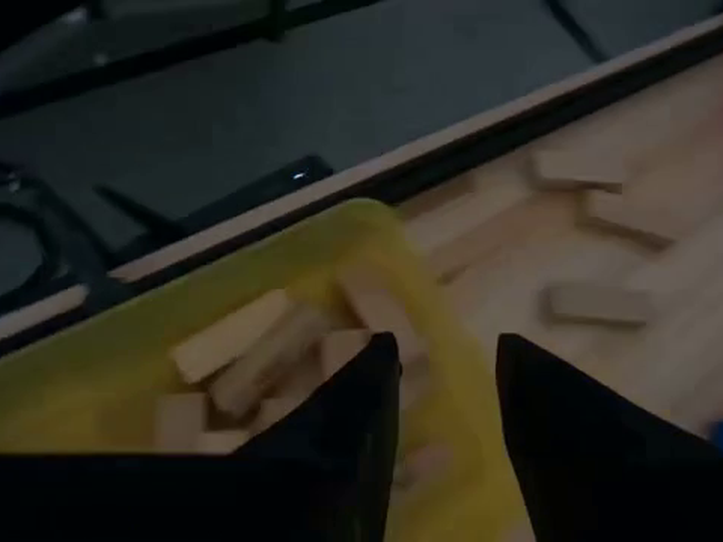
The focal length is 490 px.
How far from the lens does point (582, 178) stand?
1.193ft

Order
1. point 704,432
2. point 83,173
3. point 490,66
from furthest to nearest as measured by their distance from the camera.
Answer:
point 490,66 > point 83,173 > point 704,432

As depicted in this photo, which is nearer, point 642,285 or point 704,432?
point 704,432

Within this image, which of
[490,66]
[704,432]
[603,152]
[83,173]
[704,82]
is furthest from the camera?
[490,66]

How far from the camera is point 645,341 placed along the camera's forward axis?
0.330 m

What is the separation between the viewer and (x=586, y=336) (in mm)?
328

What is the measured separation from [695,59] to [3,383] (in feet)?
1.942

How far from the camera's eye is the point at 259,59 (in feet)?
4.877

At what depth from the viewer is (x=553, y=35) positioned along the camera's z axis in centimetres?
166.3

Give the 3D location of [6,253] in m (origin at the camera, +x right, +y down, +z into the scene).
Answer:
(-0.795, -0.039, 1.171)

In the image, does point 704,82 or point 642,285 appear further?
point 704,82

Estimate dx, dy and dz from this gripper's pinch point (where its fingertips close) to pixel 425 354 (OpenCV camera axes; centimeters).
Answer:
(1.8, 3.0, 18.0)

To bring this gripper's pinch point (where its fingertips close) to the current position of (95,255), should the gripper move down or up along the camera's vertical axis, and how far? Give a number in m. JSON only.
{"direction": "up", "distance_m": 0.029}

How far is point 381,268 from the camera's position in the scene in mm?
316

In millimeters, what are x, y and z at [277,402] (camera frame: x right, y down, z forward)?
(-44, 71, 266)

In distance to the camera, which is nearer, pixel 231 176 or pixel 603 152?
pixel 603 152

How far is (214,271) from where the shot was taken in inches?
10.29

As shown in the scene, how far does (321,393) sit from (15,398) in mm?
262

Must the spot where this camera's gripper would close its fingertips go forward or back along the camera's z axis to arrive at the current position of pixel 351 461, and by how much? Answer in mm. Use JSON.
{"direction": "back", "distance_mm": 50}

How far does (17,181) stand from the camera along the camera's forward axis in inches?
49.03

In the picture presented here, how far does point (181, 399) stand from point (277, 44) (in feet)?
4.797

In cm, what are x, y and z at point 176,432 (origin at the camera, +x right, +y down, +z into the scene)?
(-9.6, 8.6, 26.6)

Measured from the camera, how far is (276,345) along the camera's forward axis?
279 millimetres

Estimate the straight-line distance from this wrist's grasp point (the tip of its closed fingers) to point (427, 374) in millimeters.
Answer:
189

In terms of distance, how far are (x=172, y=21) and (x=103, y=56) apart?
22.5 cm

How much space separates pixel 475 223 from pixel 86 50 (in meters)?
1.486

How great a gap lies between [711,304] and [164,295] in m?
0.378
